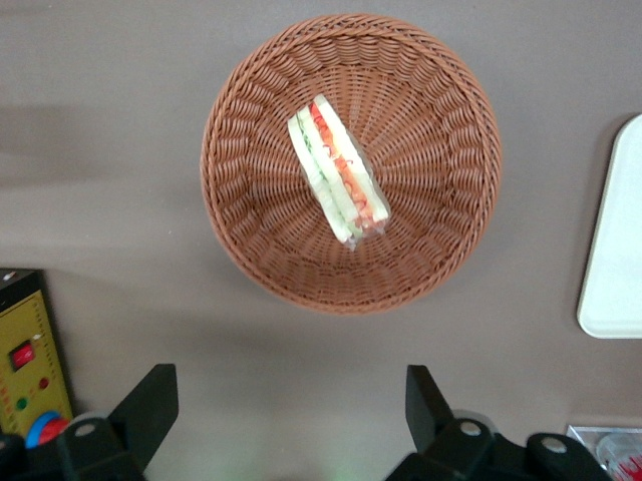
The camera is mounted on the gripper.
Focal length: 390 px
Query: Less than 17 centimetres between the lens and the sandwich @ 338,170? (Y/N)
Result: N
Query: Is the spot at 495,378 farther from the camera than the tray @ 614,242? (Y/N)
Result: Y
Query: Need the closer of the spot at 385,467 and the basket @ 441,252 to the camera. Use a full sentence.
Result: In this photo, of the spot at 385,467 and the basket @ 441,252, the one closer to the camera is the basket @ 441,252.
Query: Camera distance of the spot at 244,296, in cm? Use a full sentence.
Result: The spot at 244,296 has a depth from the camera of 48.9 centimetres.
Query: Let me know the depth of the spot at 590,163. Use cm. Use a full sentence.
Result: The depth of the spot at 590,163 is 41.9 centimetres.
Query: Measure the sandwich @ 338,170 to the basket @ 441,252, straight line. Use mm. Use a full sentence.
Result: Measured in 3D, the distance from the sandwich @ 338,170 to the basket @ 441,252 is 155 millimetres.
